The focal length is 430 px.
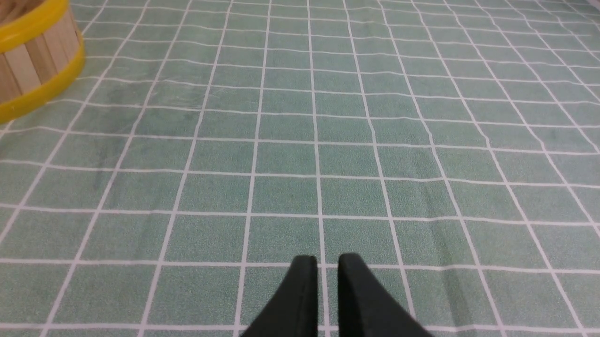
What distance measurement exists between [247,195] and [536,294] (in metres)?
0.192

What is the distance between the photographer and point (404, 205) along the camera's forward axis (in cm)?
30.0

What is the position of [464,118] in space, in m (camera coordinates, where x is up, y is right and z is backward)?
(0.045, 0.149, -0.386)

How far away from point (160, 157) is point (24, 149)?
3.88 inches

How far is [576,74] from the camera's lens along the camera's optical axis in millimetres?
464

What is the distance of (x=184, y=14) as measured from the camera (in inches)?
20.52

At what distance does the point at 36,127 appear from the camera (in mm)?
340

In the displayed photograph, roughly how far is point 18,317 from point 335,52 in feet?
1.210

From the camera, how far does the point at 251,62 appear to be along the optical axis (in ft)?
1.450

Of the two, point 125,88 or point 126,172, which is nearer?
point 126,172

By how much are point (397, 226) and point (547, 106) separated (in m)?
0.235

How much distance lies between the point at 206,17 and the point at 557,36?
0.437 m

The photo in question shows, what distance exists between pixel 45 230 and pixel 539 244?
1.035 ft

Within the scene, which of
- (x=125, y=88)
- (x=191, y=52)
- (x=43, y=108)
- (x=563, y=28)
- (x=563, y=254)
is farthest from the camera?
(x=563, y=28)

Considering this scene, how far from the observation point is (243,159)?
329 millimetres

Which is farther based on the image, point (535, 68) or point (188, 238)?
point (535, 68)

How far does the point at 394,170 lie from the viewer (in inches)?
12.92

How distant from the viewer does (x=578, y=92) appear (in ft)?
1.423

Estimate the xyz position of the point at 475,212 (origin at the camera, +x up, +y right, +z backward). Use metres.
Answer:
(-0.031, 0.123, -0.298)

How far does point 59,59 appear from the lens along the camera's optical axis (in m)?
0.375

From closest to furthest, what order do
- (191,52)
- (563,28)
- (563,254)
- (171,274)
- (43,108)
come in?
(171,274)
(563,254)
(43,108)
(191,52)
(563,28)

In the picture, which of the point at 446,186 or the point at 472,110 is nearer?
the point at 446,186

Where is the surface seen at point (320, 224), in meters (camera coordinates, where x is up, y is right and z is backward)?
(-0.038, 0.014, -0.283)
